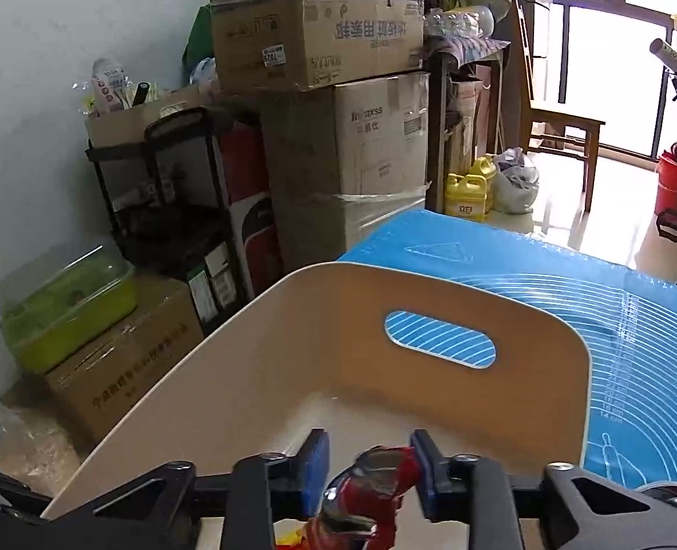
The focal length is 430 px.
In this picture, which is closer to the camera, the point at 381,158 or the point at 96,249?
the point at 96,249

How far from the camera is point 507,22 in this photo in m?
1.499

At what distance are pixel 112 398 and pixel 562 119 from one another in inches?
75.90

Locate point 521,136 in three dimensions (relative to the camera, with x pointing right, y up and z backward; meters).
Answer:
(0.822, 0.674, -1.788)

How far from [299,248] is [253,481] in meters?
1.089

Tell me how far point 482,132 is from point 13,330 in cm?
178.5

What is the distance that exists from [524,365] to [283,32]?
764 mm

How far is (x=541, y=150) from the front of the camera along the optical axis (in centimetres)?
169.8

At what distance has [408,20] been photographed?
3.112 feet

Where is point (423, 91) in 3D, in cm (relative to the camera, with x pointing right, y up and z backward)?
(22.3, 51.8, -109.7)

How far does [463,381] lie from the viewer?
28.4 cm

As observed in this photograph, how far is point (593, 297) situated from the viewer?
433 millimetres

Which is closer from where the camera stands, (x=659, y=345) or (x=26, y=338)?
(x=659, y=345)

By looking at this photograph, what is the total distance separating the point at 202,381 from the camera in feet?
0.776

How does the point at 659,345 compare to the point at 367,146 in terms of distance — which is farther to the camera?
the point at 367,146

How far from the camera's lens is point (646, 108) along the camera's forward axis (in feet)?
7.292

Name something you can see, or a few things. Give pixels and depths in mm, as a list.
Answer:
- bin (378, 353): 315 mm
- mat (664, 341): 360 mm

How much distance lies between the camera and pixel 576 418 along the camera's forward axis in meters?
0.181
